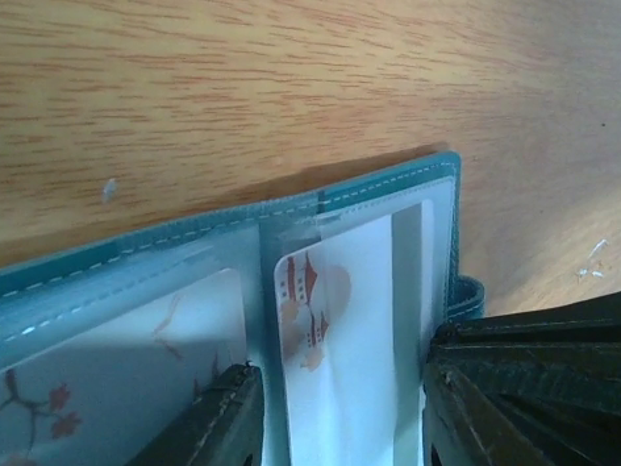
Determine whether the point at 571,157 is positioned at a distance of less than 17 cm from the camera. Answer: No.
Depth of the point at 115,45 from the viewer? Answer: Approximately 7.9 cm.
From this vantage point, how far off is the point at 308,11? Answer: Approximately 10.2 cm.
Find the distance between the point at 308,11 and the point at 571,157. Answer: Approximately 16.3 cm.
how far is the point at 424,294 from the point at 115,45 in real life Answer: Approximately 9.5 cm.
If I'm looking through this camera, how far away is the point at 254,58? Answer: Approximately 9.6 cm.
